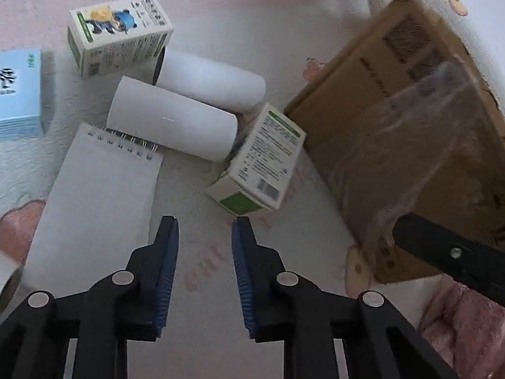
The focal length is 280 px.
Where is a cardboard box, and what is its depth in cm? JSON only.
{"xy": [252, 187], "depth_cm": 20.2}
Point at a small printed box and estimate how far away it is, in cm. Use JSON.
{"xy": [116, 35], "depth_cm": 20.6}
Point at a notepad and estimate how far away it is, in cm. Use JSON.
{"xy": [95, 219], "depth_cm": 18.1}
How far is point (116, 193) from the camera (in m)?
0.195
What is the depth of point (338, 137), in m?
0.253
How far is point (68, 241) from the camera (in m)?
0.167
